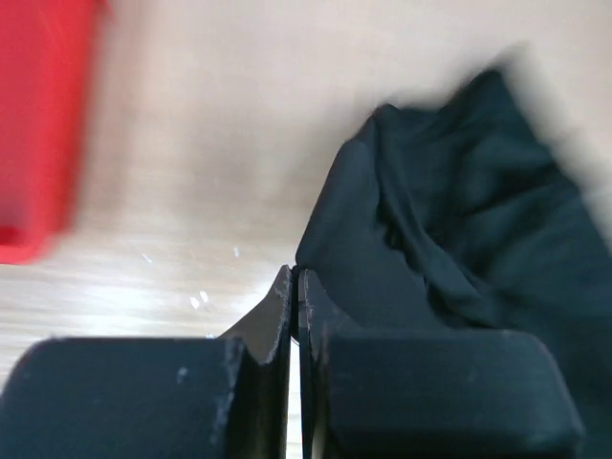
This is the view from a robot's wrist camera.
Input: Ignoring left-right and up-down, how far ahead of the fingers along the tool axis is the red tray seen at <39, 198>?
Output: That'd be 10.2 cm.
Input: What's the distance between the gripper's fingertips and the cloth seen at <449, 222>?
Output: My estimate: 27.0 cm.
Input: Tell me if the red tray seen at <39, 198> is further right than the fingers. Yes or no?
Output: no
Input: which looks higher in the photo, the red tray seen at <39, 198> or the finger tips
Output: In the photo, the red tray seen at <39, 198> appears higher than the finger tips.
